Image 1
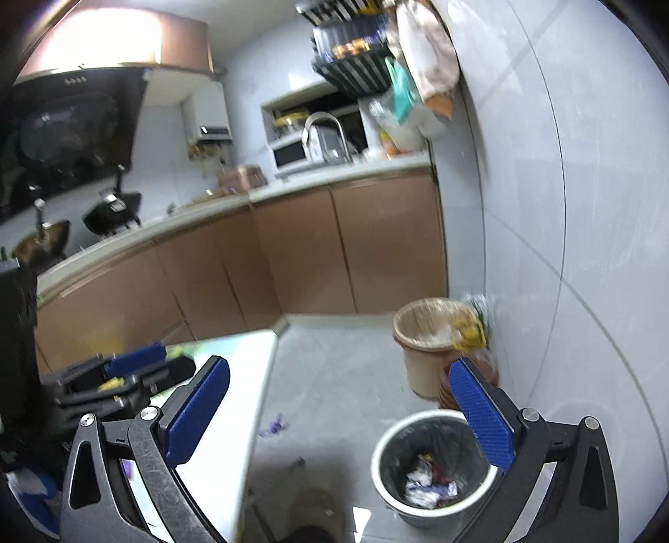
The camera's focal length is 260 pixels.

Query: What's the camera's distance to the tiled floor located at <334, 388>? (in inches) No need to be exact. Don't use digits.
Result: thirty-eight inches
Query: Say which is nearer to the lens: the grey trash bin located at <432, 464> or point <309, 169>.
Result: the grey trash bin located at <432, 464>
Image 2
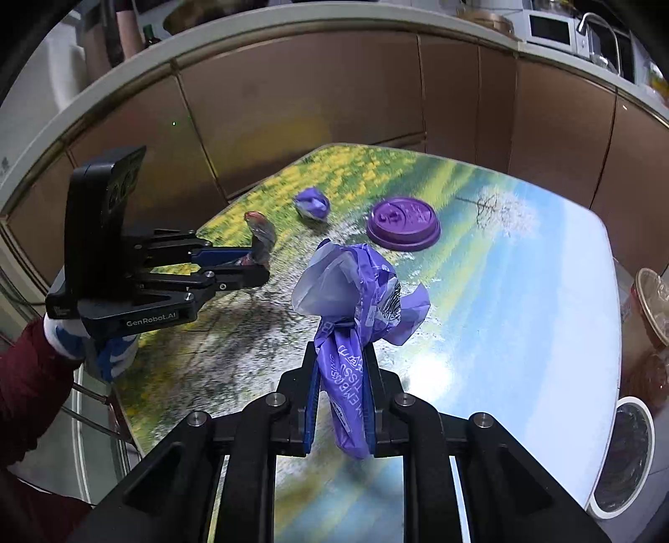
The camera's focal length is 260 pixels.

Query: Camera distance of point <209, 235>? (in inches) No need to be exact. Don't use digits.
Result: fourteen inches
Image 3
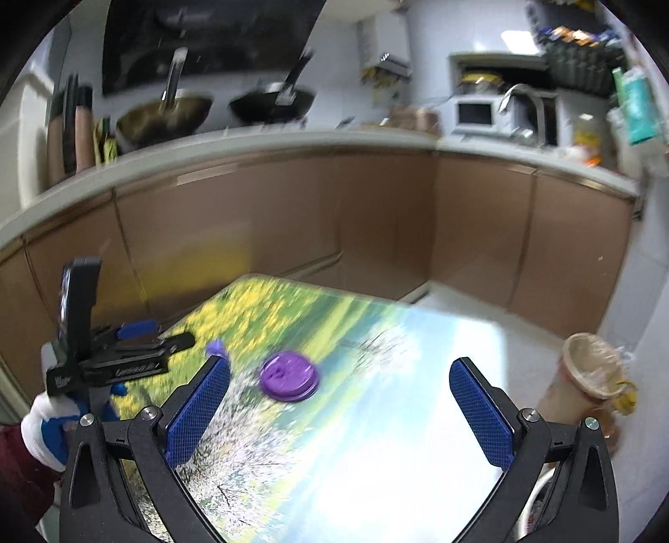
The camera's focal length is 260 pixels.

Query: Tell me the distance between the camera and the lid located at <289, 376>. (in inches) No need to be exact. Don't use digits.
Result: thirteen inches
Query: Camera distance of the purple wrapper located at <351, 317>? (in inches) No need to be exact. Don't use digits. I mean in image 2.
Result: four inches
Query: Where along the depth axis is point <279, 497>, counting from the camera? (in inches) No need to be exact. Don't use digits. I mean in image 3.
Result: seven inches
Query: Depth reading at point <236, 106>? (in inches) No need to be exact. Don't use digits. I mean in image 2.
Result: fifteen inches
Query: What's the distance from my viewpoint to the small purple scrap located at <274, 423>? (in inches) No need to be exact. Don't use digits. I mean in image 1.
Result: thirty-three inches
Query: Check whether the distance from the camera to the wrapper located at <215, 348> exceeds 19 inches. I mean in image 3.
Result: no
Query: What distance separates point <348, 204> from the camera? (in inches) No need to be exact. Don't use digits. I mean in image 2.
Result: thirteen inches
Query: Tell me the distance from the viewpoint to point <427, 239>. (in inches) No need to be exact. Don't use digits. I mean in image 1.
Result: forty inches
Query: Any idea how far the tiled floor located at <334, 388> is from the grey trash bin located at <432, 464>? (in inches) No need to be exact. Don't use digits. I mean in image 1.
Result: twenty-two inches
